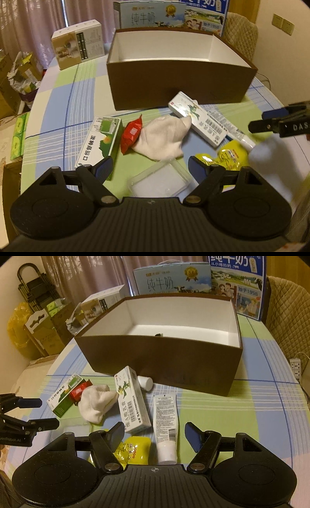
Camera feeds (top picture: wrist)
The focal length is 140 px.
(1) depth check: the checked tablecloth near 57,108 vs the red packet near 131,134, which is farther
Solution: the checked tablecloth
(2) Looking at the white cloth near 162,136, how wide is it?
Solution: 0.072m
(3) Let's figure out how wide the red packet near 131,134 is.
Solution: 0.027m
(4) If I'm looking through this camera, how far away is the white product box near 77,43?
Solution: 0.393m
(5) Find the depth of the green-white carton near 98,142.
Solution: 0.231m
